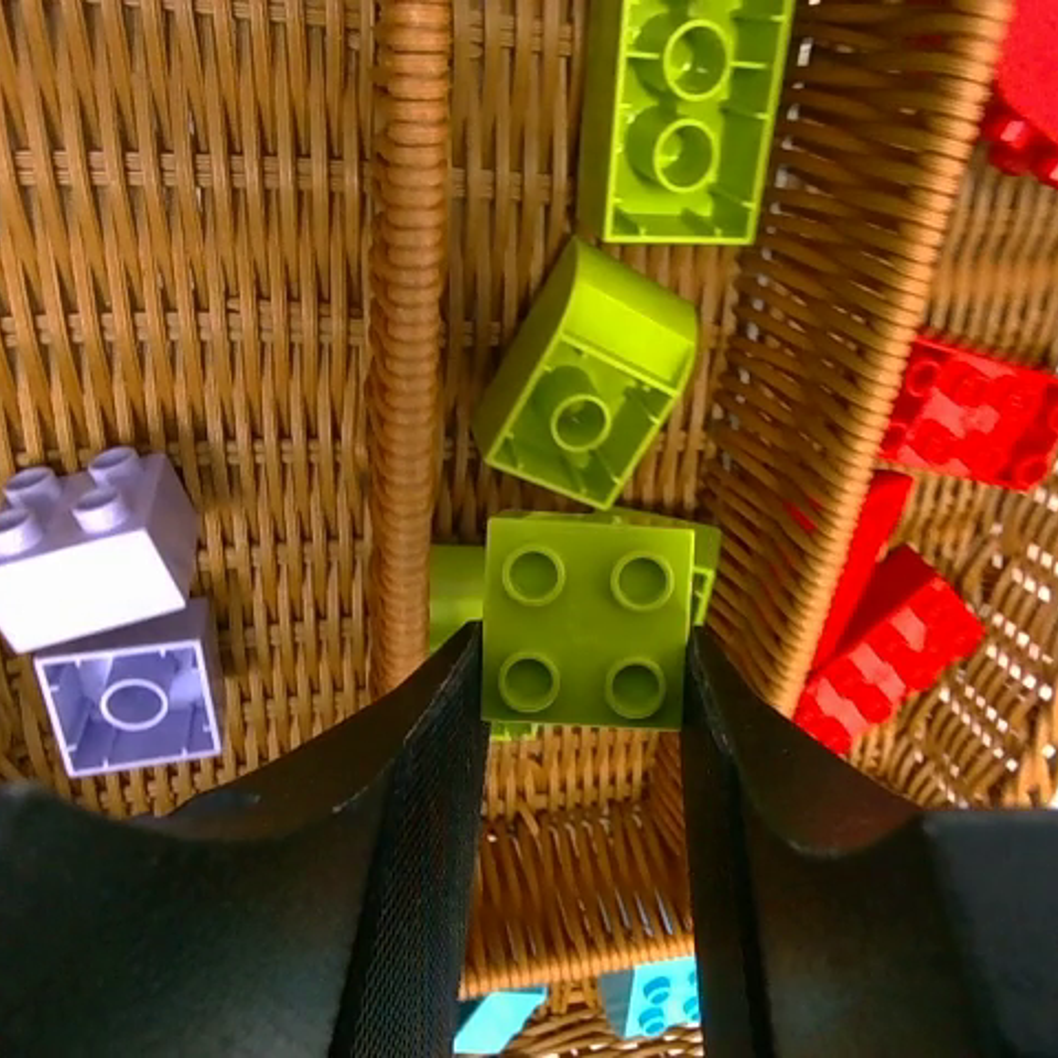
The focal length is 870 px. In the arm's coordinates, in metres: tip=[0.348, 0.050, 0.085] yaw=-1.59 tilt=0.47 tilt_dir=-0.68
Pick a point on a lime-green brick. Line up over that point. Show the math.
Lime-green brick: pixel (684, 76)
Where the gripper would land: (586, 637)
Gap right in the picture ≈ 0.033 m
Gap up in the picture ≈ 0.085 m
Picture right, in the arm's axes = (cos(yaw), sin(yaw)) = (cos(-1.59), sin(-1.59)) = (-0.019, -1.000)
Picture up, in the arm's axes = (-sin(yaw), cos(yaw)) = (1.000, -0.019)
Move = gap right × picture right + gap up × picture up = 0.033 × (-0.019, -1.000) + 0.085 × (1.000, -0.019) = (0.084, -0.035) m
Target = tip + move = (0.348, 0.050) + (0.084, -0.035) = (0.432, 0.015) m
Distance to move = √(0.084² + (-0.035)²) = 0.091 m
Already lined up (within 0.02 m)? 0.091 ≥ 0.02, so no
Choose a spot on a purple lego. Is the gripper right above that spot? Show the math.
Purple lego: pixel (131, 693)
Where the gripper would land: (586, 637)
Gap right in the picture ≈ -0.090 m
Gap up in the picture ≈ -0.035 m
Picture right, in the arm's axes = (cos(yaw), sin(yaw)) = (cos(-1.59), sin(-1.59)) = (-0.019, -1.000)
Picture up, in the arm's axes = (-sin(yaw), cos(yaw)) = (1.000, -0.019)
Move = gap right × picture right + gap up × picture up = -0.090 × (-0.019, -1.000) + (-0.035) × (1.000, -0.019) = (-0.033, 0.091) m
Target = tip + move = (0.348, 0.050) + (-0.033, 0.091) = (0.315, 0.141) m
Distance to move = √((-0.033)² + 0.091²) = 0.097 m
Lined up (within 0.02 m)? 0.097 ≥ 0.02, so no
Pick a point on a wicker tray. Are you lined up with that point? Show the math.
Wicker tray: pixel (243, 241)
Where the gripper would land: (586, 637)
Gap right in the picture ≈ -0.050 m
Gap up in the picture ≈ 0.056 m
Picture right, in the arm's axes = (cos(yaw), sin(yaw)) = (cos(-1.59), sin(-1.59)) = (-0.019, -1.000)
Picture up, in the arm's axes = (-sin(yaw), cos(yaw)) = (1.000, -0.019)
Move = gap right × picture right + gap up × picture up = -0.050 × (-0.019, -1.000) + 0.056 × (1.000, -0.019) = (0.057, 0.049) m
Target = tip + move = (0.348, 0.050) + (0.057, 0.049) = (0.405, 0.099) m
Distance to move = √(0.057² + 0.049²) = 0.075 m
Lined up (within 0.02 m)? 0.075 ≥ 0.02, so no
